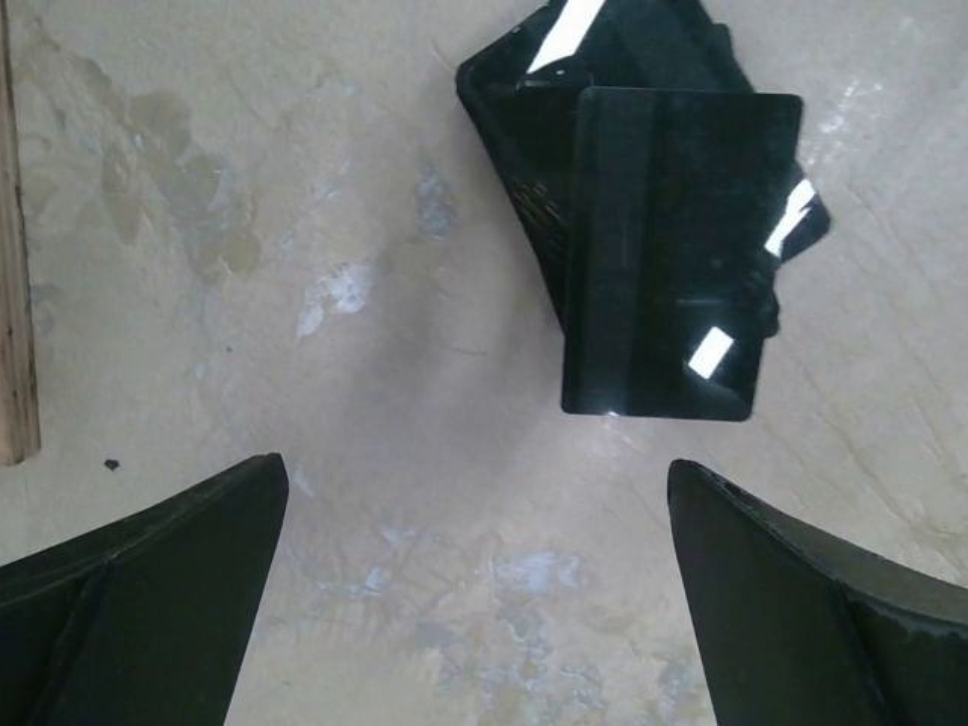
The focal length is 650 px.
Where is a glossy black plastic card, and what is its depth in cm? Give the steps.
Pixel: (684, 152)
Edge pixels: (670, 417), (690, 91)
Size in the image = √((690 - 670)² + (417 - 91)²) = 327 px
Real size ≈ 8.4 cm
Depth = focal length × real size / size in the image = 650 × 8.4 / 327 = 16.7 cm
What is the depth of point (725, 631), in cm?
11.0
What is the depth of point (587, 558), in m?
0.237
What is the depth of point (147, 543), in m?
0.092
